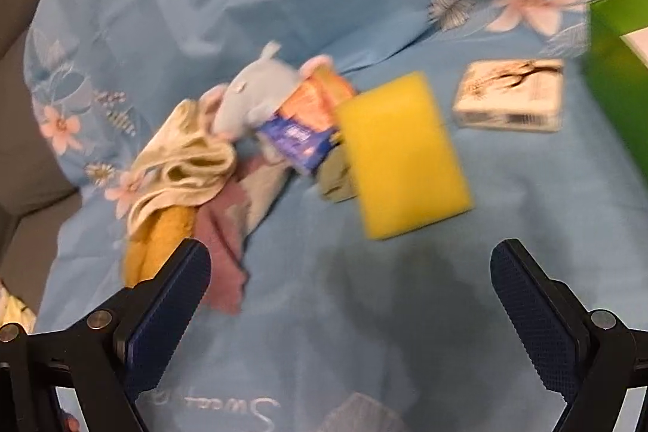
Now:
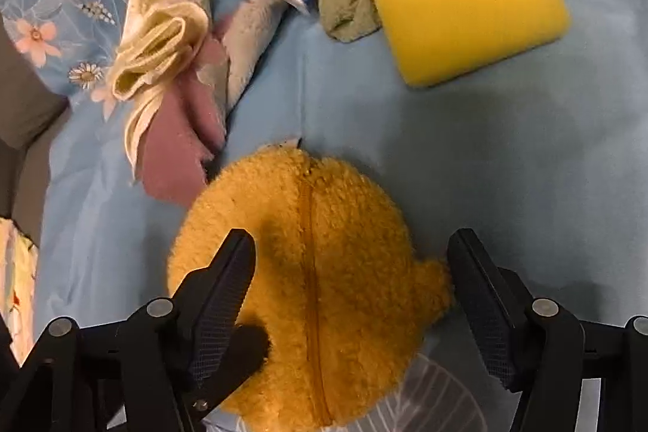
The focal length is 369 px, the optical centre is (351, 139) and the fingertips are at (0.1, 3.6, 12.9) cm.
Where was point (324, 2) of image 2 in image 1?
[321, 175]
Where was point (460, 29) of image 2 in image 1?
[403, 208]
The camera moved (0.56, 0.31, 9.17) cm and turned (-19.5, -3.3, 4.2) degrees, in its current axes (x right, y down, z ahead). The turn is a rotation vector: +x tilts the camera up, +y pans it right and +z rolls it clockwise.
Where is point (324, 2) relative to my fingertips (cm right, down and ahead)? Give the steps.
Same point in image 1: (321, 175)
Lens distortion: too large to triangulate
Depth by eye ≈ 17.2 cm
Right of the camera ≈ -1.3 cm
Down from the camera ≈ -6.7 cm
Offset = (right, down, depth) - fingertips = (-1.3, -6.7, 17.2) - (0.1, 3.6, 12.9) = (-1.4, -10.3, 4.3) cm
Between the fingers? no
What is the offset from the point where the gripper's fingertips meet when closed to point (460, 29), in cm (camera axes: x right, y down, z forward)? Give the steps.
Same point in image 1: (403, 208)
Lens distortion: too large to triangulate
Depth by eye ≈ 11.9 cm
Right of the camera ≈ 3.7 cm
Down from the camera ≈ -3.8 cm
Offset = (right, down, depth) - fingertips = (3.7, -3.8, 11.9) - (0.1, 3.6, 12.9) = (3.6, -7.4, -1.0) cm
Between the fingers? no
